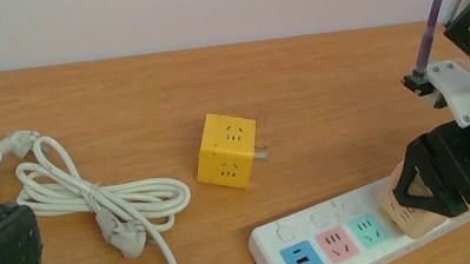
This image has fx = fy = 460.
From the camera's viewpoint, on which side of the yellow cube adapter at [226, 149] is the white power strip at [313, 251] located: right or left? Right.
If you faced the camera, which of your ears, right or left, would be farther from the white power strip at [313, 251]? Right.
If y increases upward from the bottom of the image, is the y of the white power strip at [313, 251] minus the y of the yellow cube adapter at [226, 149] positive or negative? Negative.
